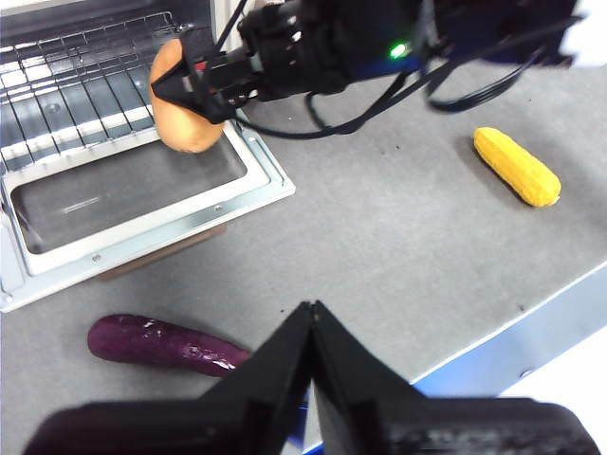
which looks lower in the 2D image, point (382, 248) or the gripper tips In the 2D image, the gripper tips appear lower than point (382, 248).
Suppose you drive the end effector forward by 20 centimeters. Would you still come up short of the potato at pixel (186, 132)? Yep.
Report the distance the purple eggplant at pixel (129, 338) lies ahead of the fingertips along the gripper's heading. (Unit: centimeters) 22.0 centimeters along the approach axis.
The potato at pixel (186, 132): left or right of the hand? Left, I think.
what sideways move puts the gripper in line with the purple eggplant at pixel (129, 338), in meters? It's 0.162 meters left.
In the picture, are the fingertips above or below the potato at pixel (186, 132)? The fingertips appear below the potato at pixel (186, 132) in the picture.
